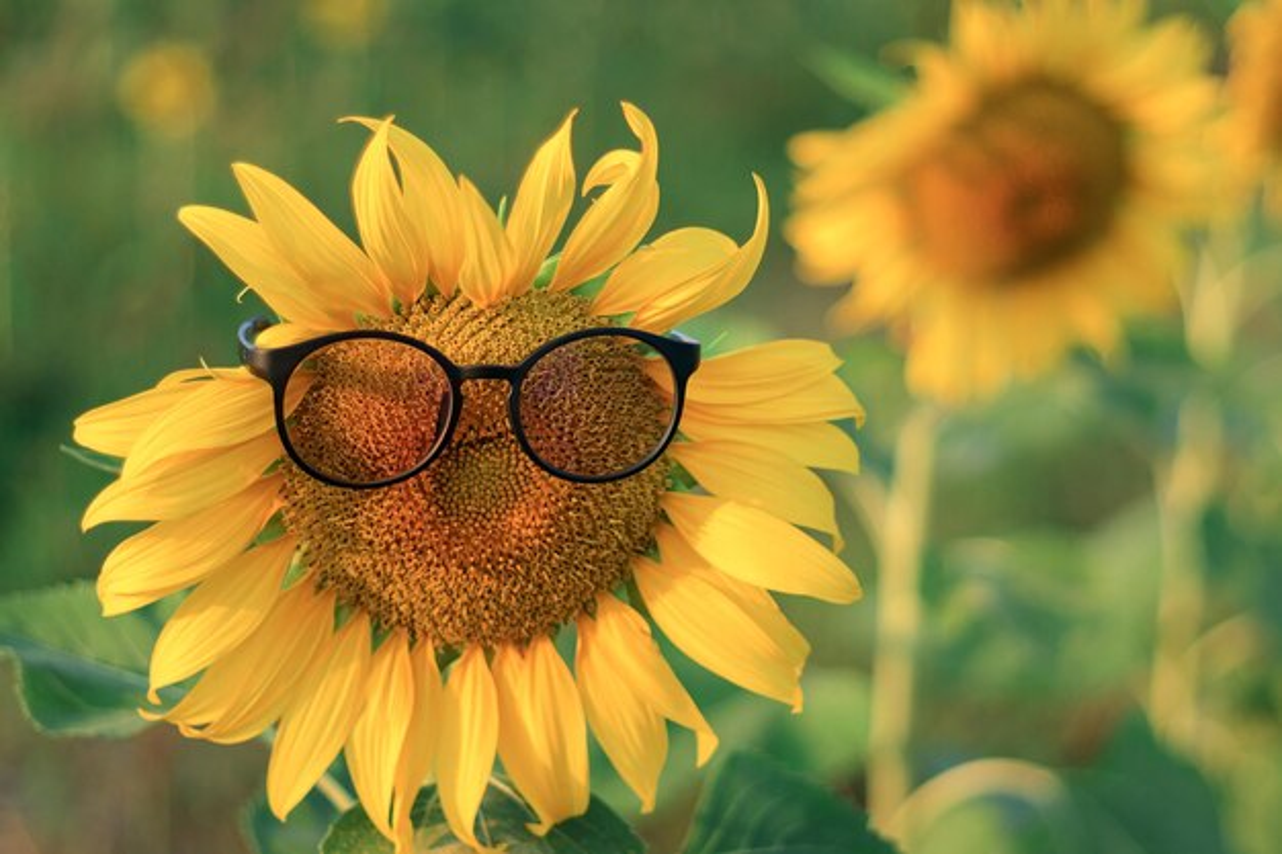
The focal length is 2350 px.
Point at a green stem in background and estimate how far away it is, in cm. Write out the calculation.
Position in the image: (1190, 494)
Opposite edges: (1170, 740), (1219, 232)
Size in pixels = sqrt((1219 - 1170)^2 + (740 - 232)^2) = 510 px
Actual size ≈ 31.9 cm
Distance = focal length * actual size / size in pixels = 2350 * 31.9 / 510 = 147.0 cm
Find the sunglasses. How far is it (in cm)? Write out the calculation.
Position in the image: (431, 400)
Opposite edges: (275, 404), (685, 396)
Size in pixels = sqrt((685 - 275)^2 + (404 - 396)^2) = 410 px
Actual size ≈ 12.1 cm
Distance = focal length * actual size / size in pixels = 2350 * 12.1 / 410 = 69.4 cm
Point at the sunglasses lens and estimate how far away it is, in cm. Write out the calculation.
Position in the image: (367, 410)
Opposite edges: (287, 431), (449, 388)
Size in pixels = sqrt((449 - 287)^2 + (431 - 388)^2) = 168 px
Actual size ≈ 4.9 cm
Distance = focal length * actual size / size in pixels = 2350 * 4.9 / 168 = 68.5 cm
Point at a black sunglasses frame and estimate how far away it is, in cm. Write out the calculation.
Position in the image: (455, 375)
Opposite edges: (242, 363), (685, 396)
Size in pixels = sqrt((685 - 242)^2 + (396 - 363)^2) = 444 px
Actual size ≈ 12.6 cm
Distance = focal length * actual size / size in pixels = 2350 * 12.6 / 444 = 66.7 cm
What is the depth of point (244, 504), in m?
0.693
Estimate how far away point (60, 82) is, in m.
2.010
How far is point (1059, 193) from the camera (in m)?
1.352
